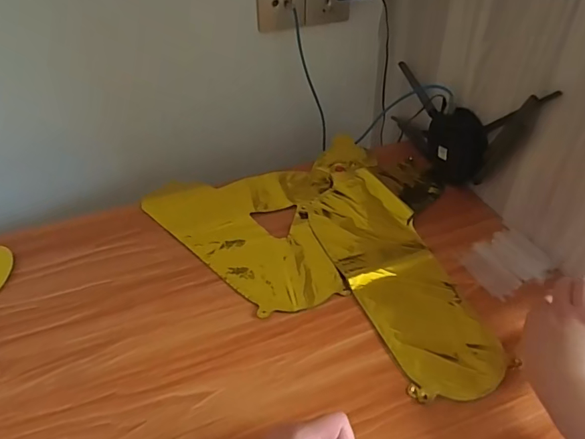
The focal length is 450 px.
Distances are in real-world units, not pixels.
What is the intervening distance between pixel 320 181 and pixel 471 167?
229 mm

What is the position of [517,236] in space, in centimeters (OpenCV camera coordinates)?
(31.4, 2.4, 62.1)

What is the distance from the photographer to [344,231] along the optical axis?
2.108ft

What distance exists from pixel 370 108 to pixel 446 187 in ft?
0.979

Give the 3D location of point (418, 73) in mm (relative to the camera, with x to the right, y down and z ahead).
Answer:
(217, -251, 765)

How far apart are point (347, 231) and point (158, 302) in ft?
0.910

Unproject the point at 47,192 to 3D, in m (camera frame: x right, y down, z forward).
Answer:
(-0.665, -0.074, 1.208)

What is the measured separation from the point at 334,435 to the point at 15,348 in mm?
390

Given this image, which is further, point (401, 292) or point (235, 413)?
point (401, 292)

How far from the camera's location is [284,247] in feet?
2.043

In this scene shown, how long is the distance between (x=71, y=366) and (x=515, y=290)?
21.02 inches

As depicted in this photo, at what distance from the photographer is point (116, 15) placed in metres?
0.891

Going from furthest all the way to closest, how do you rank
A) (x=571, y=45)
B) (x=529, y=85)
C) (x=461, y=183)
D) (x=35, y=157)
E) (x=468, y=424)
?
(x=35, y=157) > (x=461, y=183) > (x=529, y=85) > (x=571, y=45) > (x=468, y=424)

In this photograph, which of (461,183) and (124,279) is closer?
(124,279)

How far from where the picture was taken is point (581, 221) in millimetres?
531

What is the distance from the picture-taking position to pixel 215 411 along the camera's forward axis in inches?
18.16

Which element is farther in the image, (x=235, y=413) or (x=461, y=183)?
(x=461, y=183)

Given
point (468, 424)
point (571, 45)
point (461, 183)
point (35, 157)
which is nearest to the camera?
point (468, 424)

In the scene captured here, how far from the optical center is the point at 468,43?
25.03 inches

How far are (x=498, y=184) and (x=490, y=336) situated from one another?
24.5 cm

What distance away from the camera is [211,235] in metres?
0.648

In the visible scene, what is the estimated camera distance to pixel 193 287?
23.06 inches

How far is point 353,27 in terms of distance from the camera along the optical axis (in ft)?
2.796
